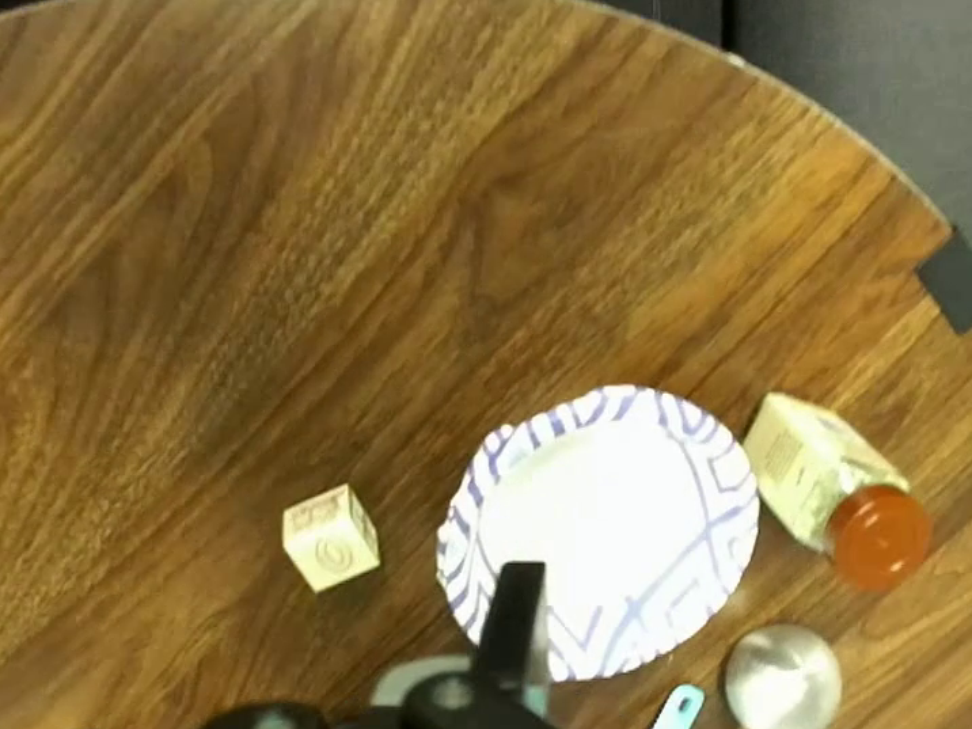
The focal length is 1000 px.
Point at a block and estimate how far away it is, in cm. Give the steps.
Location: (326, 524)
Opposite edges: (312, 499), (347, 578)
Size in pixels = √((347 − 312)² + (578 − 499)²) = 86 px
True size ≈ 3.8 cm
Distance = focal length × true size ÷ size in pixels = 1000 × 3.8 ÷ 86 = 44.2 cm
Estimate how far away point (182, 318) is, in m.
0.390
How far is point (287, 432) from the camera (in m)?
0.425
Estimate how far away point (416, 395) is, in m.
0.432
